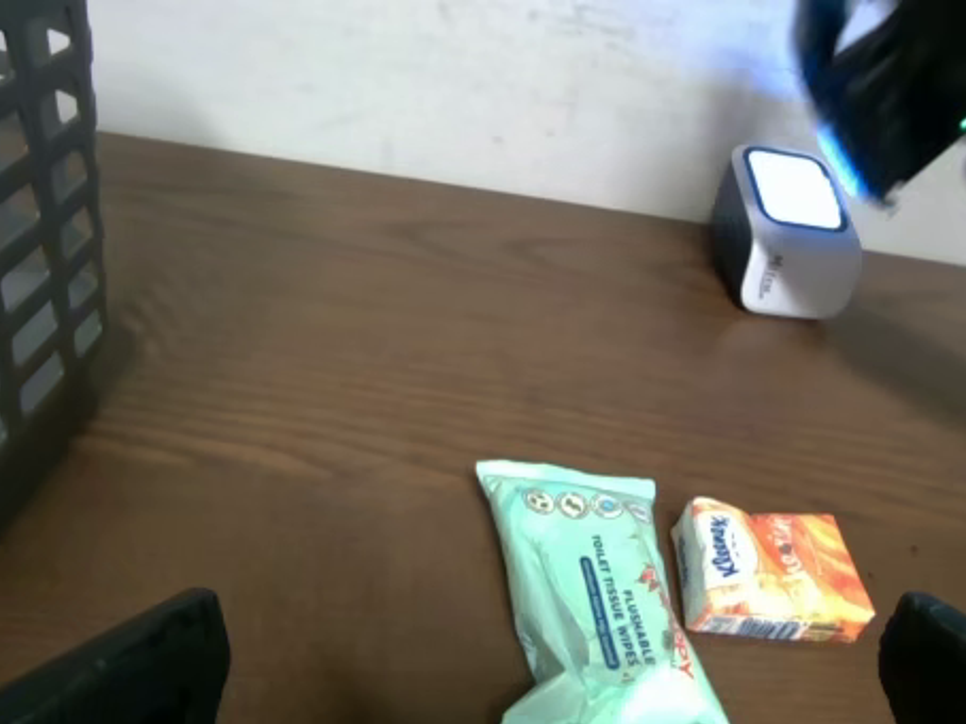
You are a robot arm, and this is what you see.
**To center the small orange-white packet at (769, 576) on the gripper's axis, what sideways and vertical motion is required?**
right: 8.9 cm, down: 11.9 cm

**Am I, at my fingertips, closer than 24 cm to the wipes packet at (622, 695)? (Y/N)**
Y

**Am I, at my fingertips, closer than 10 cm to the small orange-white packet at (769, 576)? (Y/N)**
N

